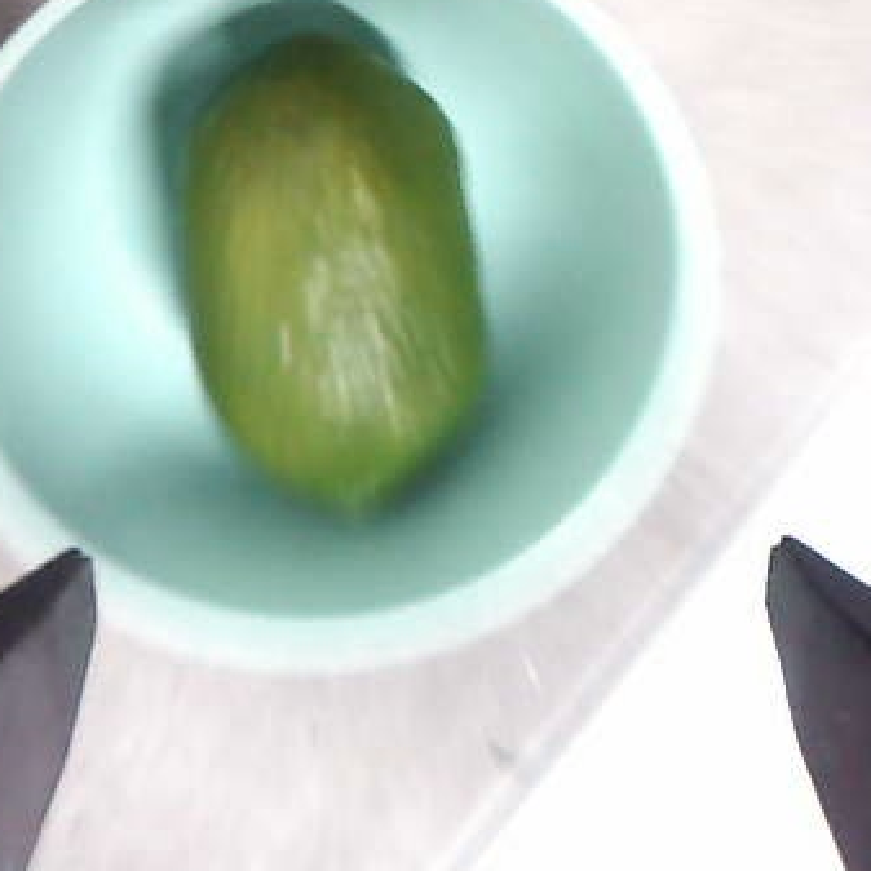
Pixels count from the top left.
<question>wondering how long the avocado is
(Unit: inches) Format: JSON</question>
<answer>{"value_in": 3}</answer>
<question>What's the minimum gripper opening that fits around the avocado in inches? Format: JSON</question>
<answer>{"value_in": 2}</answer>
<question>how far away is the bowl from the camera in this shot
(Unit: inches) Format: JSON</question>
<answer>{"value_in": 8}</answer>
